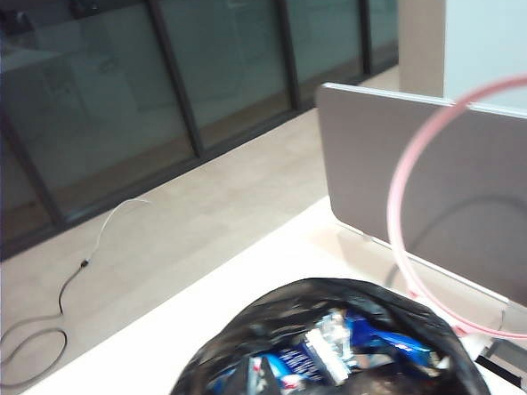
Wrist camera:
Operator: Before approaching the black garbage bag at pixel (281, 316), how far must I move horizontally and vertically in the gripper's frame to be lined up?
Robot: left by 0.1 inches and down by 8.4 inches
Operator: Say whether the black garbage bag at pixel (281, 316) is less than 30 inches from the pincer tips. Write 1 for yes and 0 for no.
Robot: 1
